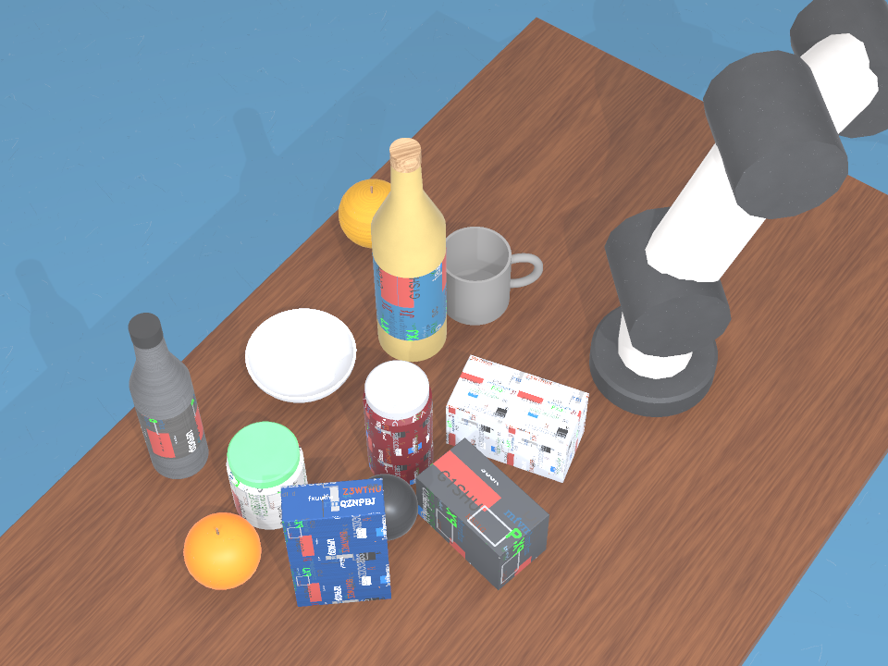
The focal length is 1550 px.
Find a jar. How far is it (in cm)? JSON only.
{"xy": [399, 420], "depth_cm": 150.4}
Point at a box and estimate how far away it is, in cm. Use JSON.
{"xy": [482, 513], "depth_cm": 150.4}
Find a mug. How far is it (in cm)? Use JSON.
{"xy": [479, 264], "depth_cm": 175.8}
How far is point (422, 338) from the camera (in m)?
1.664
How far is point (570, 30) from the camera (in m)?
3.045
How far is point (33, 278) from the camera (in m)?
2.694
